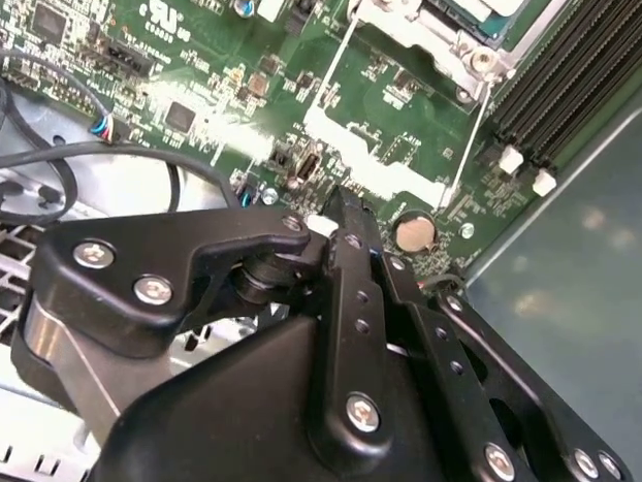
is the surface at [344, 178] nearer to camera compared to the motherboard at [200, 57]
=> No.
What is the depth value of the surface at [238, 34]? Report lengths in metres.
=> 0.163 metres.
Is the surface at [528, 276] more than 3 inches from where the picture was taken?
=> Yes.
